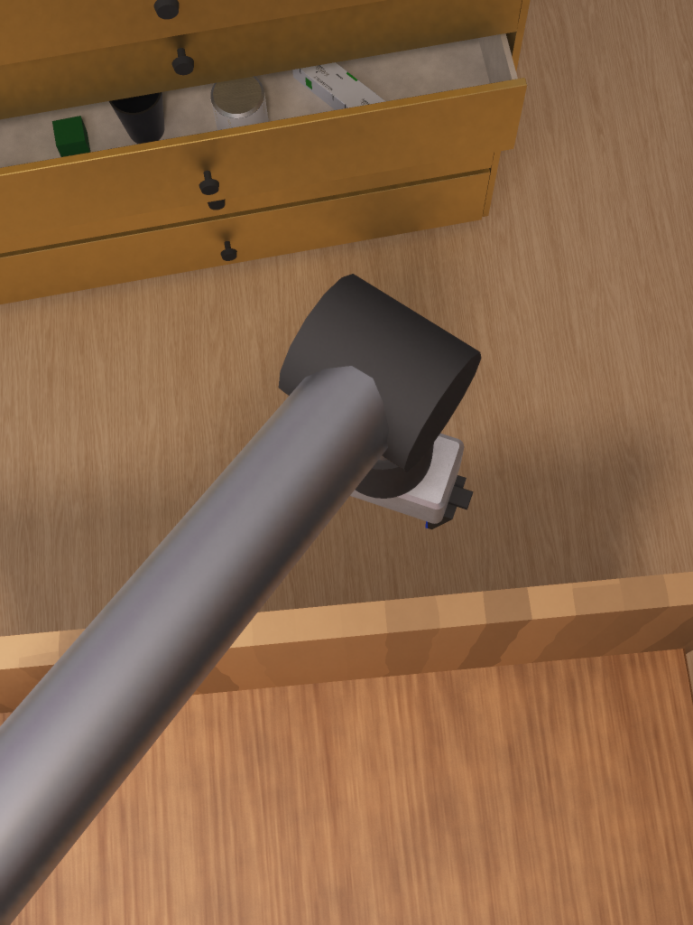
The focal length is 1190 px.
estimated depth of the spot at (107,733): 45 centimetres
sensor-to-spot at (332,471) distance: 52 centimetres
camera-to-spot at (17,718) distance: 45 centimetres
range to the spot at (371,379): 54 centimetres
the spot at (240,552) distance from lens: 49 centimetres
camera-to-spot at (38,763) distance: 44 centimetres
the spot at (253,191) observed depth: 170 centimetres
